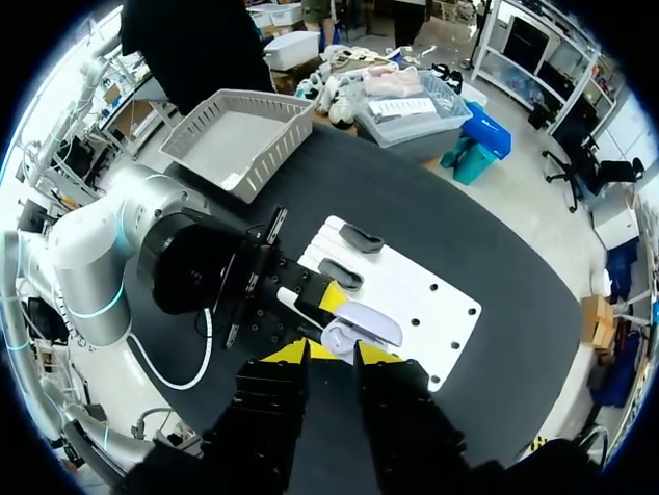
Could you figure out which of the spot at pixel (365, 207) and the case near (360, 324) is farther away?
Answer:
the spot at pixel (365, 207)
Could you figure out which of the spot at pixel (362, 87) and the spot at pixel (262, 170) is farther away?
Answer:
the spot at pixel (362, 87)
Could you figure out which of the spot at pixel (313, 317) and the spot at pixel (295, 80) is farther away?
Answer:
the spot at pixel (295, 80)
Could you figure out which of the spot at pixel (467, 253) and the spot at pixel (308, 114) is farther away?
Answer:
the spot at pixel (308, 114)
How far are the spot at pixel (467, 253) and the case near (360, 324) from each other, in mm?
Answer:
I'd say 300 millimetres.
